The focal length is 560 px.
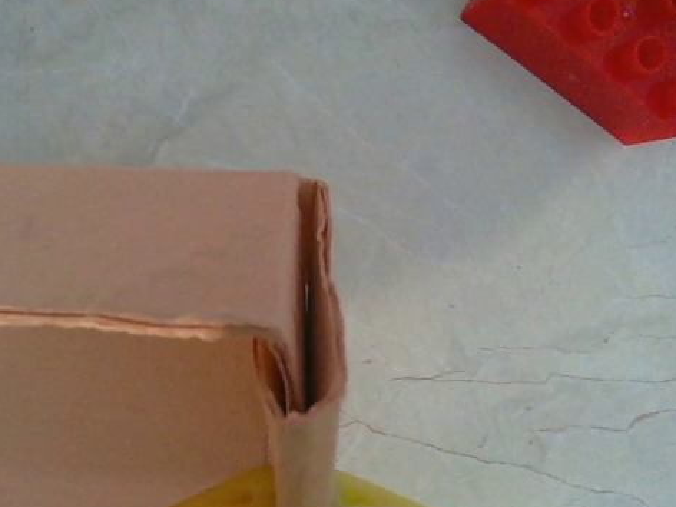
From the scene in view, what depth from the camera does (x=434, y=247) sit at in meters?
0.160

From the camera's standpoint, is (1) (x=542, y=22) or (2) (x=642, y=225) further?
(2) (x=642, y=225)

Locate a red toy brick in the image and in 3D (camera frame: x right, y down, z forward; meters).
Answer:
(609,23), at (0.065, -0.055, 0.144)

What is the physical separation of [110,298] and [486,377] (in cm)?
13.7

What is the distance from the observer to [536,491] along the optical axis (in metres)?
0.175

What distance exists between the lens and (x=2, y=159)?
129mm

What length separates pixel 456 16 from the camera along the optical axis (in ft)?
0.516

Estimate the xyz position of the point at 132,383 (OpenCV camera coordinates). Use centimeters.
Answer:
(-3.7, 2.3, 9.6)

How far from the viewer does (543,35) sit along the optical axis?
0.482 feet

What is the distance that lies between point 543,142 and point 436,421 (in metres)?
0.086

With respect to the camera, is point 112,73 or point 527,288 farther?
point 527,288

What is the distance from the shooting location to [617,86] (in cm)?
15.1

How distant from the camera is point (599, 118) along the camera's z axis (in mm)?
168

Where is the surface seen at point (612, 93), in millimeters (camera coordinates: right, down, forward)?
(70, -41, 154)

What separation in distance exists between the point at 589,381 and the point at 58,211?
163 millimetres

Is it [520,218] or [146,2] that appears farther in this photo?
[520,218]

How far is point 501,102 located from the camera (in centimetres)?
16.3

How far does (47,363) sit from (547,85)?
0.147 meters
